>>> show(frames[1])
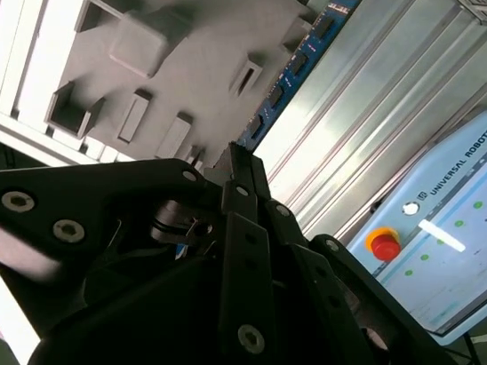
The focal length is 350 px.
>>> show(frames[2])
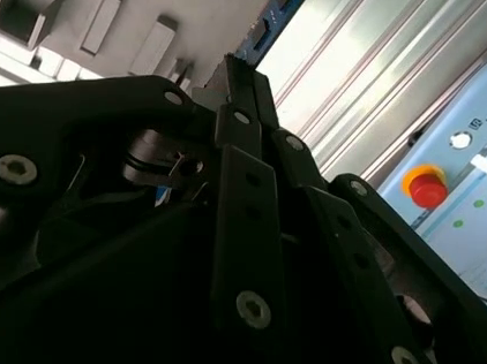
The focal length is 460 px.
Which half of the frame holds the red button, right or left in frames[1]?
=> right
